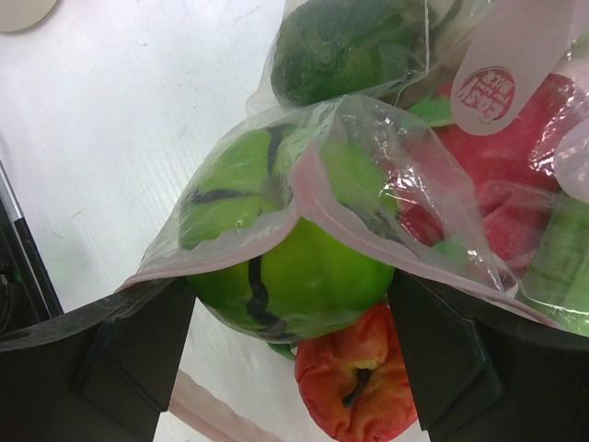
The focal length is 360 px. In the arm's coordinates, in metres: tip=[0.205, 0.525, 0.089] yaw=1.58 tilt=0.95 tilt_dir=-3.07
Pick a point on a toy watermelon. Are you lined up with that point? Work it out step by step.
Toy watermelon: pixel (299, 276)
Spot straight below the gripper: (285, 265)
Gap right in the picture: about 0.008 m
Gap up in the picture: about -0.001 m
Picture right, in the arm's axes = (cos(yaw), sin(yaw)) = (cos(1.58), sin(1.58)) = (-0.009, 1.000)
Picture up, in the arm's axes = (-sin(yaw), cos(yaw)) = (-1.000, -0.009)
Move = gap right * picture right + gap up * picture up = 0.008 * (-0.009, 1.000) + (-0.001) * (-1.000, -0.009) = (0.001, 0.008) m
Target = tip + move = (0.205, 0.525) + (0.001, 0.008) = (0.206, 0.533) m
Length of the move = sqrt(0.001^2 + 0.008^2) = 0.008 m
Lined up (within 0.02 m)? 0.008 < 0.02, so yes
